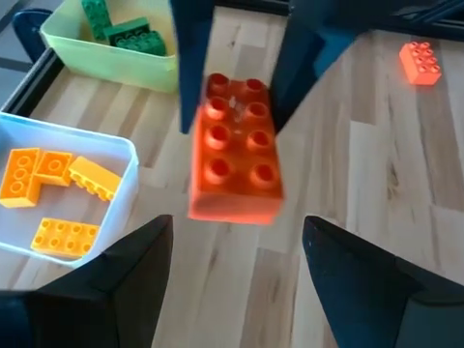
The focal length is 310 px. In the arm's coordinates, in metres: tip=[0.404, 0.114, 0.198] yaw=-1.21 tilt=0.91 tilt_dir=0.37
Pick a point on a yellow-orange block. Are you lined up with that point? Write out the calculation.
Yellow-orange block: pixel (92, 177)
Spot straight below the gripper: (231, 319)
Offset right in the image ≈ -0.141 m
Offset up in the image ≈ 0.129 m
Image right, in the arm's axes = (cos(yaw), sin(yaw)) = (cos(-1.21), sin(-1.21)) = (0.353, -0.936)
Image up, in the arm's axes = (-sin(yaw), cos(yaw)) = (0.936, 0.353)
Move = offset right × image right + offset up × image up = -0.141 × (0.353, -0.936) + 0.129 × (0.936, 0.353) = (0.071, 0.178) m
Goal = tip + move = (0.404, 0.114) + (0.071, 0.178) = (0.475, 0.292) m
Length of the move = √(0.071² + 0.178²) = 0.192 m
Lined up (within 0.02 m)? 0.192 ≥ 0.02, so no
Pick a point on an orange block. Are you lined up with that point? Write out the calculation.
Orange block: pixel (236, 185)
Spot straight below the gripper: (231, 319)
Offset right in the image ≈ -0.004 m
Offset up in the image ≈ 0.013 m
Image right, in the arm's axes = (cos(yaw), sin(yaw)) = (cos(-1.21), sin(-1.21)) = (0.353, -0.936)
Image up, in the arm's axes = (-sin(yaw), cos(yaw)) = (0.936, 0.353)
Move = offset right × image right + offset up × image up = -0.004 × (0.353, -0.936) + 0.013 × (0.936, 0.353) = (0.011, 0.008) m
Goal = tip + move = (0.404, 0.114) + (0.011, 0.008) = (0.415, 0.122) m
Length of the move = √(0.011² + 0.008²) = 0.014 m
Lined up (within 0.02 m)? 0.014 < 0.02, so yes
